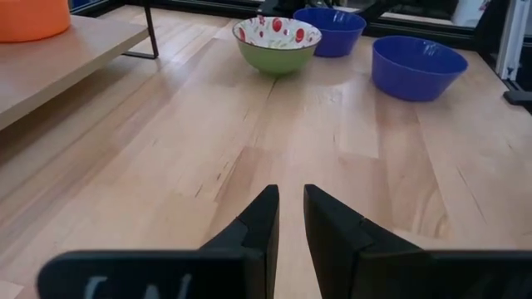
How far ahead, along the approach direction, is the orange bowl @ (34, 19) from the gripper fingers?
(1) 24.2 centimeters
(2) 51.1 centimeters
1
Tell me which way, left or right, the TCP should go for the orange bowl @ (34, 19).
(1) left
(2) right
1
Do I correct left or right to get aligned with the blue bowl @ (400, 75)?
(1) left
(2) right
2
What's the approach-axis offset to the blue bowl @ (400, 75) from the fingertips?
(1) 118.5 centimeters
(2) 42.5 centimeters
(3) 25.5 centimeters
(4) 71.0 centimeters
3
